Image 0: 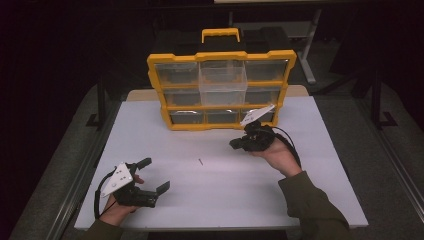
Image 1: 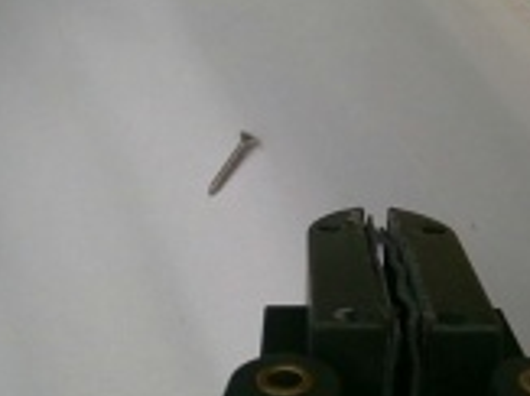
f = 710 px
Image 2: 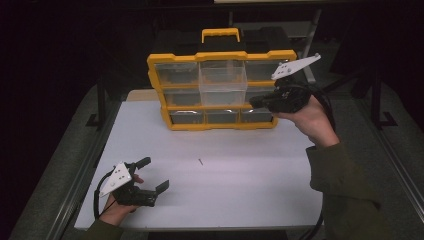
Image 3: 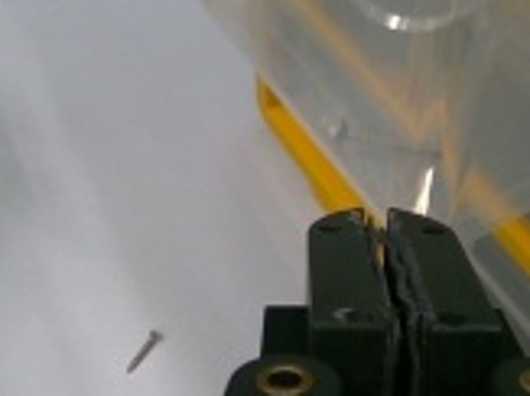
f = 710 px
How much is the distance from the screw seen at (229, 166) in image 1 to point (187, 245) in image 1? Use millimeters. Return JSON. {"result_mm": 31}
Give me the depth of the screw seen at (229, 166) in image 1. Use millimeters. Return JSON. {"result_mm": 242}
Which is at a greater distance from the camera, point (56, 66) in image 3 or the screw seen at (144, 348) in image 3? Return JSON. {"result": "point (56, 66) in image 3"}
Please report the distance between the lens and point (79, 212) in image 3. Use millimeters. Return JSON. {"result_mm": 436}
